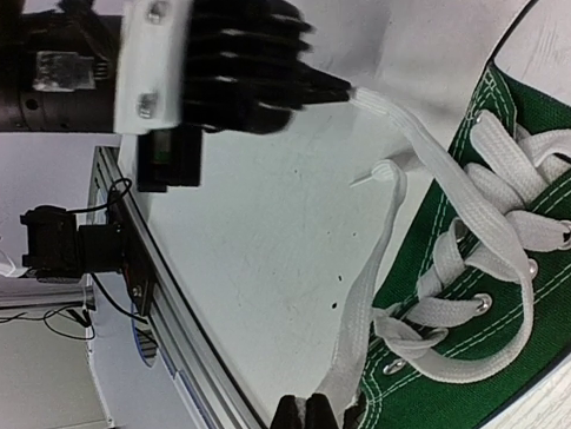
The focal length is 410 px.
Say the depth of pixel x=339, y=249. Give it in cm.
23.3 centimetres
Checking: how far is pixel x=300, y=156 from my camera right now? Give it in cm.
25.8 centimetres
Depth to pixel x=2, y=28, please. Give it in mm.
120 millimetres
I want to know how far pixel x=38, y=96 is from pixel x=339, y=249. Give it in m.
0.177 metres
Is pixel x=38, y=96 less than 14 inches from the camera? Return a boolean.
true
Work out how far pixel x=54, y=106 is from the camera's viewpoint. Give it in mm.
154 millimetres
